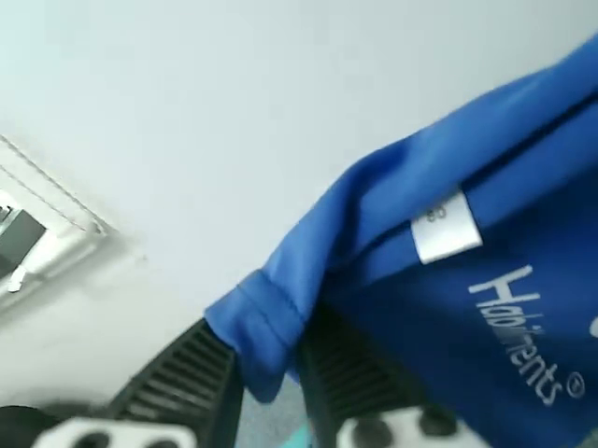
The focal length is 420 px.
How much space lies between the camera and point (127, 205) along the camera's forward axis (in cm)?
53.3

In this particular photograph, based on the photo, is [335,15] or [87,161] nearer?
[335,15]

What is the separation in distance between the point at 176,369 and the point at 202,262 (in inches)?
20.50

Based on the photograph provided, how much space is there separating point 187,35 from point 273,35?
8.3cm

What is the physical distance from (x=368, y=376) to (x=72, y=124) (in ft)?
1.546

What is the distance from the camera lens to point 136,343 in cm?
69.5

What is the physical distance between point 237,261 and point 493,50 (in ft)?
1.347

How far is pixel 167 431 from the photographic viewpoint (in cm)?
7.4

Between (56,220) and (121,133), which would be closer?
(121,133)

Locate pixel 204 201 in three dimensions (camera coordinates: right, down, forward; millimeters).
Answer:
(-119, -31, 538)

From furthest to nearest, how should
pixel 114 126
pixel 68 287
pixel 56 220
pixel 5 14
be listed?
1. pixel 68 287
2. pixel 56 220
3. pixel 114 126
4. pixel 5 14

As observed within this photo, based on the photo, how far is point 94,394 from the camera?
0.764m

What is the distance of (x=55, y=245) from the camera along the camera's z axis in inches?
21.65

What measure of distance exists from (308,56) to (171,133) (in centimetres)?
17.4

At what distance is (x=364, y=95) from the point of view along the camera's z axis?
0.468m

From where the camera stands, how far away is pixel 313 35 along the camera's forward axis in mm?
422

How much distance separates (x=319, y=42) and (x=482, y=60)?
18.0 centimetres

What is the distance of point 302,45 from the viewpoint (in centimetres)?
42.7

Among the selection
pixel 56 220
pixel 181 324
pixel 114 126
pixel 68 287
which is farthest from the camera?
pixel 181 324

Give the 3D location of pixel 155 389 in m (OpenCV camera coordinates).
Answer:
(-0.030, 0.034, 0.088)

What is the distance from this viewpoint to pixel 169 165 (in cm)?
50.1

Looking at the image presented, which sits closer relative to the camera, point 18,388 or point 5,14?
point 5,14

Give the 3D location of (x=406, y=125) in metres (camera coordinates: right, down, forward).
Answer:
(0.129, -0.117, 0.496)
